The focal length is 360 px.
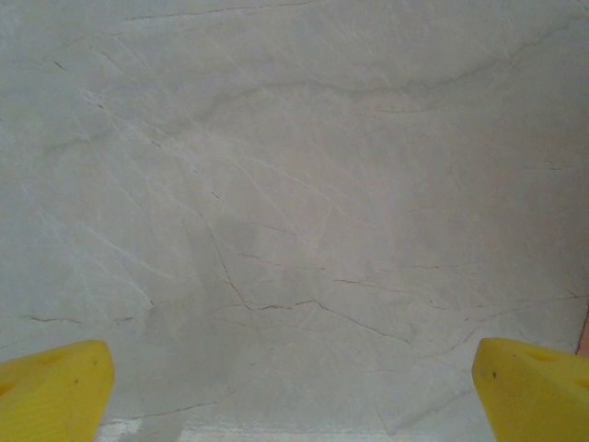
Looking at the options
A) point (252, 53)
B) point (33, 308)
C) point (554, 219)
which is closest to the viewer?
point (33, 308)

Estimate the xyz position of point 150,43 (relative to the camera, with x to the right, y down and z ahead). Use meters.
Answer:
(-0.072, -0.092, 0.185)

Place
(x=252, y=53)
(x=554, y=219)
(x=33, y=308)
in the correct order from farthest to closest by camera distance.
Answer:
(x=554, y=219)
(x=252, y=53)
(x=33, y=308)

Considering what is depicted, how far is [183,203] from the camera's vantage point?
184 millimetres

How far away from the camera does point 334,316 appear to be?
7.67 inches

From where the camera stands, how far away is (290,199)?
7.64 inches

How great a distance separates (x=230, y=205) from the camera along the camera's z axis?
0.618ft

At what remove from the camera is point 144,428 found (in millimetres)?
175

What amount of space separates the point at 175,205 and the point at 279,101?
0.08m

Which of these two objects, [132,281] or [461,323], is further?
[461,323]

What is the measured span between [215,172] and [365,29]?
120 millimetres

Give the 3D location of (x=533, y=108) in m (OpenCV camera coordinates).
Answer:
(0.152, -0.071, 0.223)

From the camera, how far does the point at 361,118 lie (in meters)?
0.20

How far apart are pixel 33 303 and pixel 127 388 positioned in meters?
0.06

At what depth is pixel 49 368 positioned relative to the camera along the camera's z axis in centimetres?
7.3

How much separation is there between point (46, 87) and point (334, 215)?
15.9 cm

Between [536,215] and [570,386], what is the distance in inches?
7.38

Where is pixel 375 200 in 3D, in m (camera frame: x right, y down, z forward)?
(0.048, -0.012, 0.202)

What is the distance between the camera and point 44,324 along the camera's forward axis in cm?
17.0

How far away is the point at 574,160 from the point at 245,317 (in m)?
0.23

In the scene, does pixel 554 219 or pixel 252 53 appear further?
pixel 554 219

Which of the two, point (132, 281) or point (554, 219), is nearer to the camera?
point (132, 281)

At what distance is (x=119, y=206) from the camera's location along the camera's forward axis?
0.587 feet
